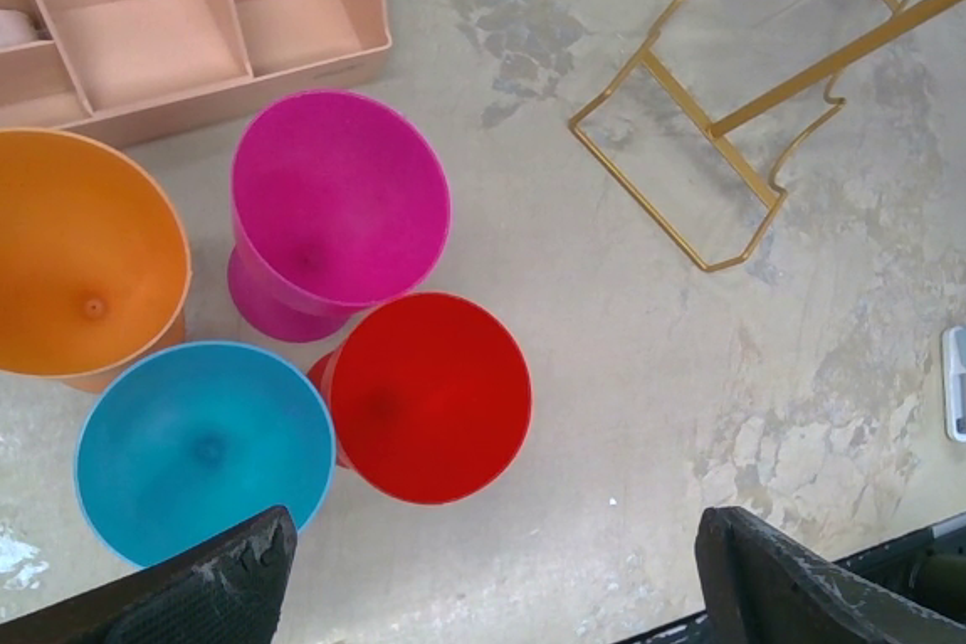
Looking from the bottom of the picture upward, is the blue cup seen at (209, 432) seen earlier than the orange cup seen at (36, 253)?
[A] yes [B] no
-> [A]
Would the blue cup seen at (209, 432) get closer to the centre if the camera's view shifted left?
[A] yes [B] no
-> [A]
